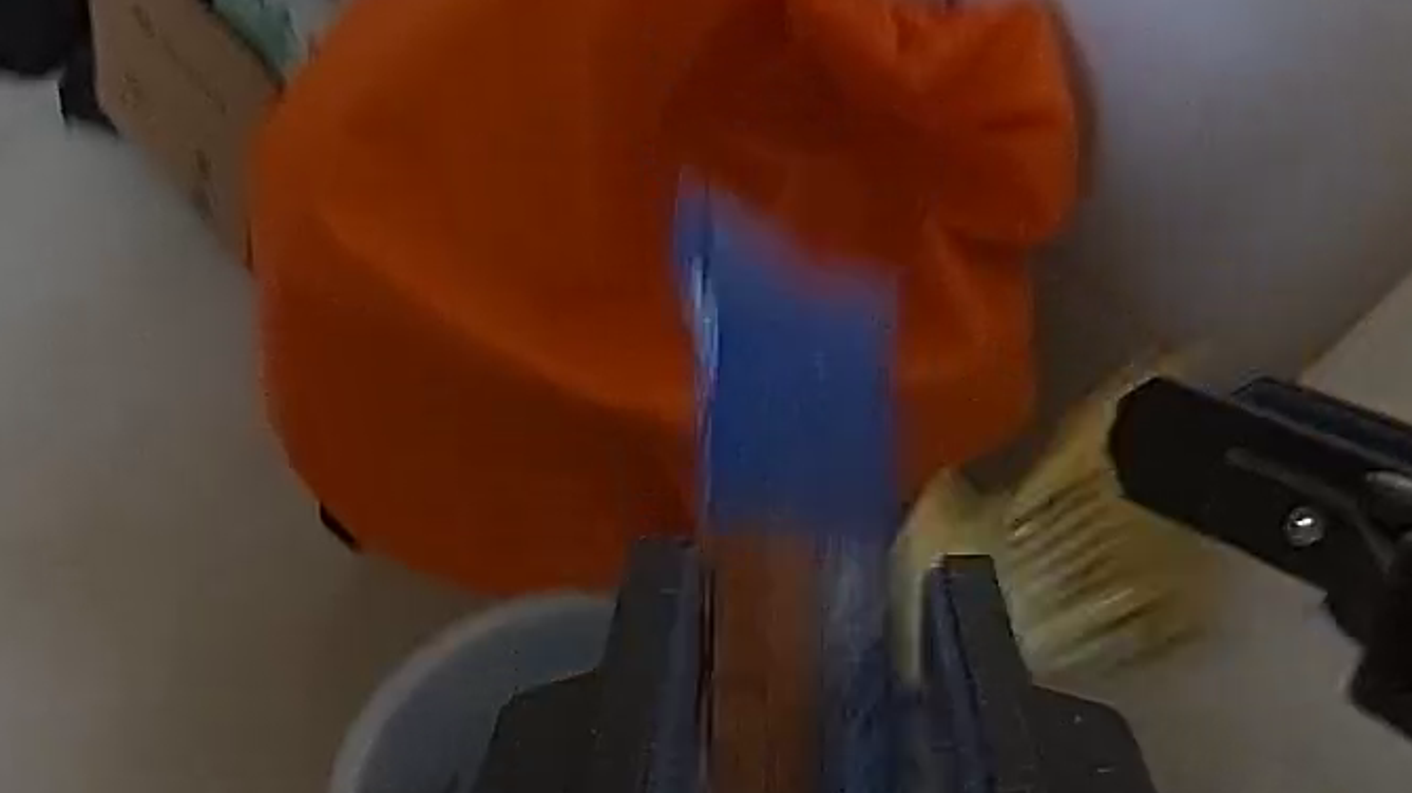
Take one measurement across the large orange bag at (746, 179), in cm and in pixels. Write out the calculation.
Real size ~ 38.1 cm
Endpoints: (288, 449), (1043, 6)
Size in pixels = sqrt((1043 - 288)**2 + (449 - 6)**2) = 875 px
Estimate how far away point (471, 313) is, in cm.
51.0
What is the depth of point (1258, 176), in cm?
58.8
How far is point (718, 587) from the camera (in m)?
0.119
